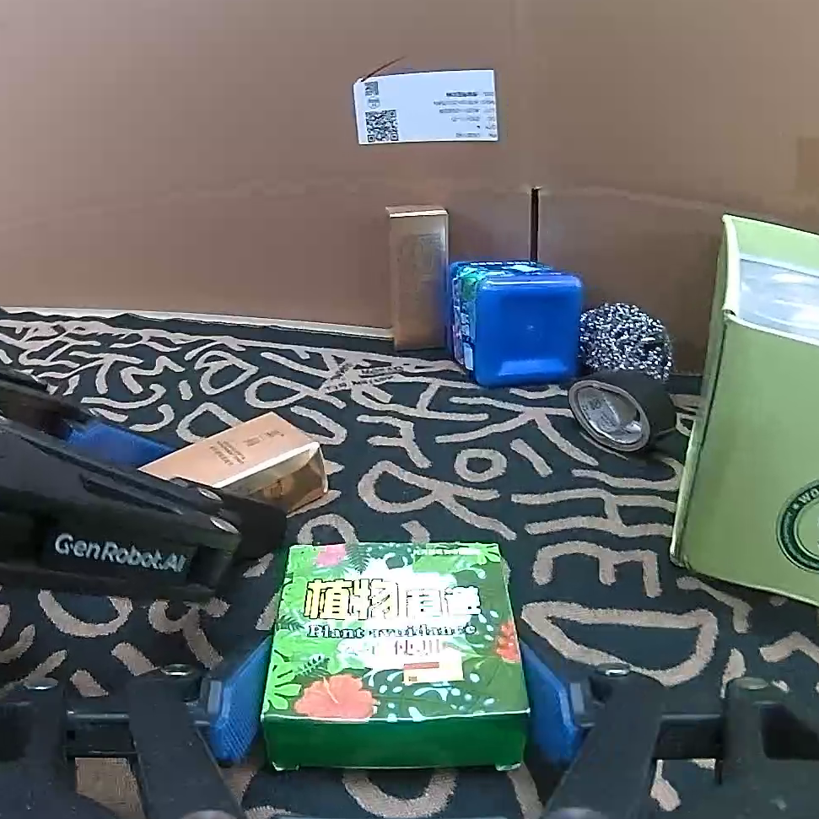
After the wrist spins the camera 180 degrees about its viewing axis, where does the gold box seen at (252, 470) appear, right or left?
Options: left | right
right
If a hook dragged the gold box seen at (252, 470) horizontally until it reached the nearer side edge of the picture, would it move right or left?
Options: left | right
left
